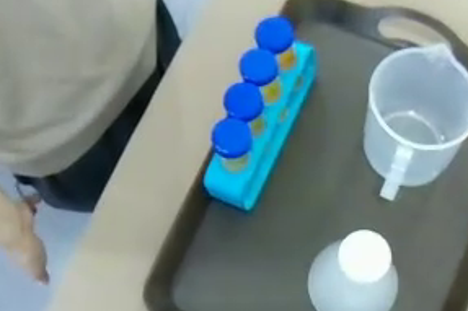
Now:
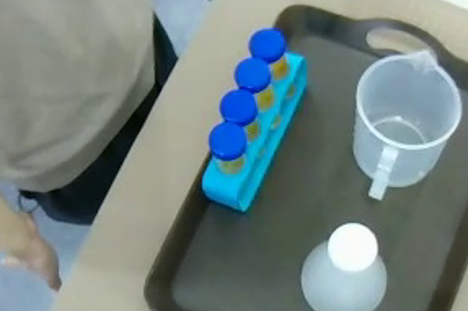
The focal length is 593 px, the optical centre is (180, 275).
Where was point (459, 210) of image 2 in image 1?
out of view
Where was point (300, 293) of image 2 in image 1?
[307, 298]
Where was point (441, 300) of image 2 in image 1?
[454, 306]
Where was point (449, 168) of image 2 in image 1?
[464, 166]
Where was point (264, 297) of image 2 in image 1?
[269, 300]
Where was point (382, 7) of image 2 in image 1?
out of view
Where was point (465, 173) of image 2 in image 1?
out of view
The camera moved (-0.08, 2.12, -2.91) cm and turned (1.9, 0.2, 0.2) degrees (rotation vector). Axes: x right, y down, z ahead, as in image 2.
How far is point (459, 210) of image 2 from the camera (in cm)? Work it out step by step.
Match in image 1: out of view, so can't triangulate
Depth ~ 56.8 cm
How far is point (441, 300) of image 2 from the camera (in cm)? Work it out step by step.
Match in image 1: (454, 306)
Lens distortion: too large to triangulate
Depth ~ 54.2 cm
